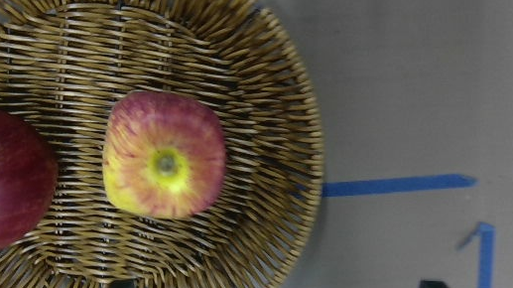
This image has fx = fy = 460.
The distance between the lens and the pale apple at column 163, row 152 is 22.2 centimetres.
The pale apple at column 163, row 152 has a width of 5.9 centimetres.
